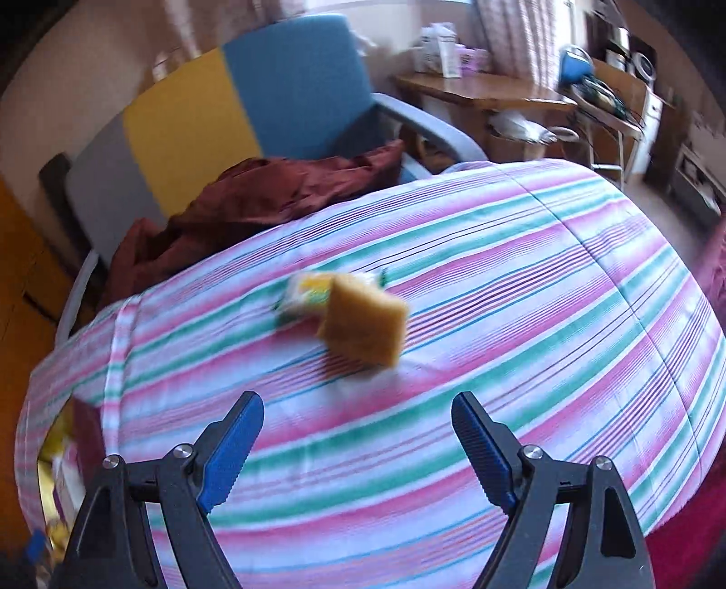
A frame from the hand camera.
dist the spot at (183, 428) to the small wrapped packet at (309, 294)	19.7cm
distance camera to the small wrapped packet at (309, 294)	26.8cm
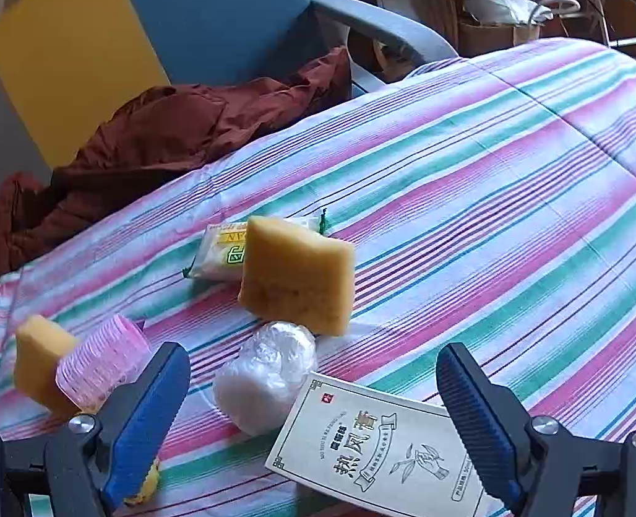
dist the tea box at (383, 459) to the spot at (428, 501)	2.7cm
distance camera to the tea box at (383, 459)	14.0cm
